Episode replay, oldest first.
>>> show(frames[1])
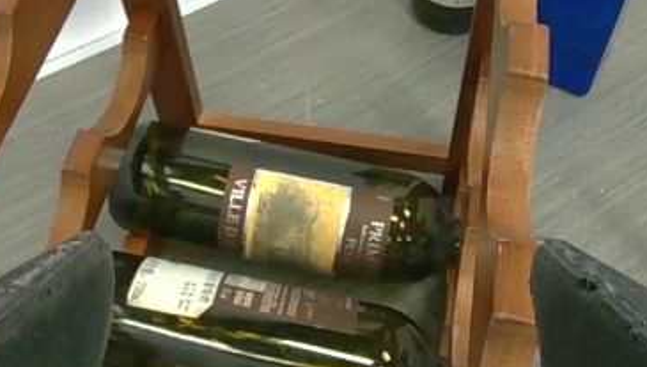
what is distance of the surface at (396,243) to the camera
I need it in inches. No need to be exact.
18 inches
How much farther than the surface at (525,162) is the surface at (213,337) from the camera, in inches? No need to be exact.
5 inches
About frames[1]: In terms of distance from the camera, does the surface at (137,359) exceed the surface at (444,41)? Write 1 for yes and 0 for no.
0
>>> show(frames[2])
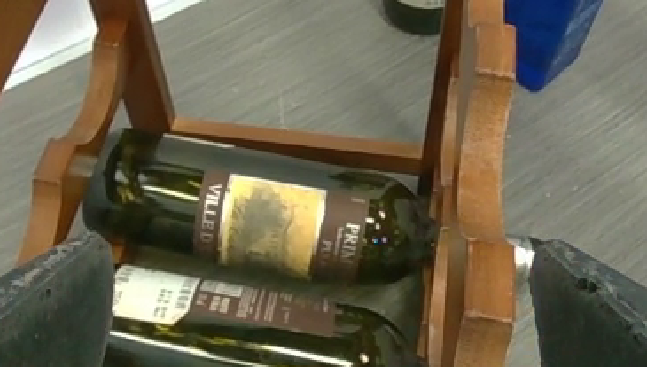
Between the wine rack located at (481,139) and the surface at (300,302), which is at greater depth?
The surface at (300,302)
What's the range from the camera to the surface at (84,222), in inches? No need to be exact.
19 inches
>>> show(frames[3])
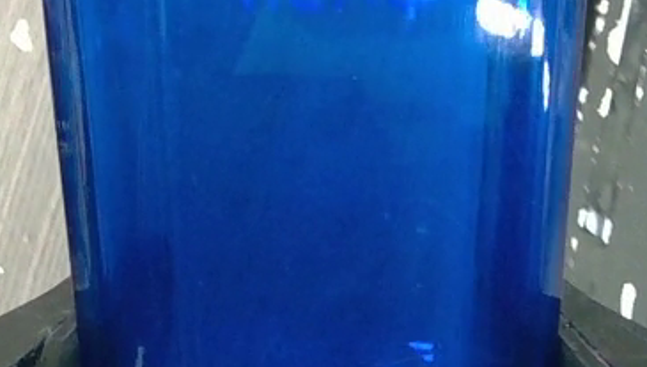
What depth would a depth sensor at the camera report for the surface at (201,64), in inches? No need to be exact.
3 inches
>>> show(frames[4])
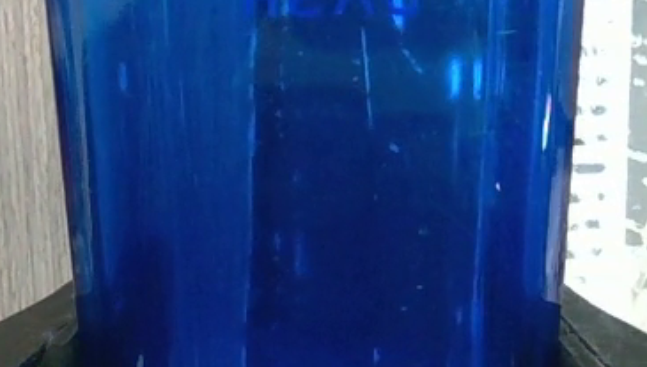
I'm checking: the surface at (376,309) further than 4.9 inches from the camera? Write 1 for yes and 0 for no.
0
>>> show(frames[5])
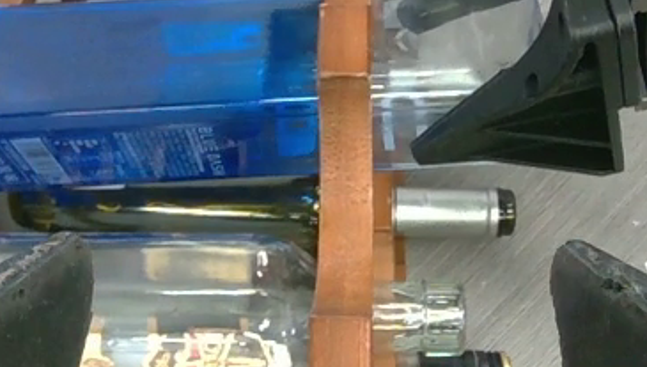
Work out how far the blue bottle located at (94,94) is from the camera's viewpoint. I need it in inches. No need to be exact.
11 inches
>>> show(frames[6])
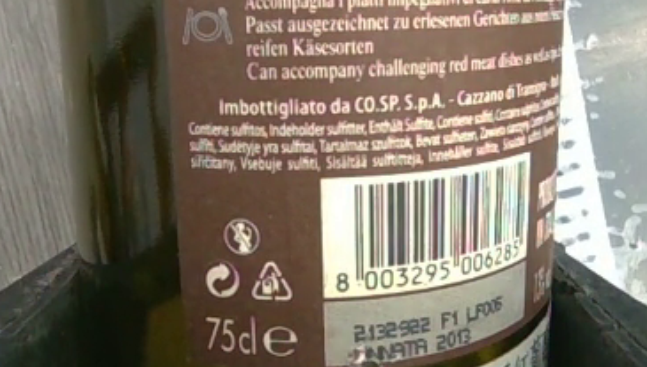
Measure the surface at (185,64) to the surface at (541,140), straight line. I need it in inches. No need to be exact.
2 inches
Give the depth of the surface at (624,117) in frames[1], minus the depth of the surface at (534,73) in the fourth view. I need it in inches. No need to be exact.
20 inches
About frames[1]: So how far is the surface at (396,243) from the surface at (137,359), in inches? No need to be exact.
6 inches
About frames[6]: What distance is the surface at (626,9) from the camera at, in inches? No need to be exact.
14 inches
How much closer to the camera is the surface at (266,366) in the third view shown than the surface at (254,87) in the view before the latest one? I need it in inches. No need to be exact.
8 inches
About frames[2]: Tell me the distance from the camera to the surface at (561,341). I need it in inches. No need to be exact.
5 inches
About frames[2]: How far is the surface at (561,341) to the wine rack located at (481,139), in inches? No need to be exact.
6 inches
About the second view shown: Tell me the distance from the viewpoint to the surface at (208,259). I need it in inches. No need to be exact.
19 inches
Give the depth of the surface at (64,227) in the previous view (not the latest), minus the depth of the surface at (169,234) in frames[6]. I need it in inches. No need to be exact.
13 inches
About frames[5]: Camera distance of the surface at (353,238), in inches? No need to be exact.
8 inches
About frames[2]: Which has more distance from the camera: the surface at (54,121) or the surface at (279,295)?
The surface at (54,121)
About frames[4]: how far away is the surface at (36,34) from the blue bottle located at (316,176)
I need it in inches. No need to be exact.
8 inches
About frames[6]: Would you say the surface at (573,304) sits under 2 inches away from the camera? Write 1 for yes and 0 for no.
0
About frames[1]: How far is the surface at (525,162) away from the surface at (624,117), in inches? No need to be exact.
14 inches
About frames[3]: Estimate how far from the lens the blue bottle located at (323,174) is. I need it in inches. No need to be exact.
3 inches
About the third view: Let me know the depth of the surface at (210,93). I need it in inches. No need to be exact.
3 inches
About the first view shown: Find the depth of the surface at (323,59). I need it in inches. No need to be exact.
25 inches
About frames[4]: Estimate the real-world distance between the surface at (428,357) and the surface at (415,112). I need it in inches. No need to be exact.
1 inch
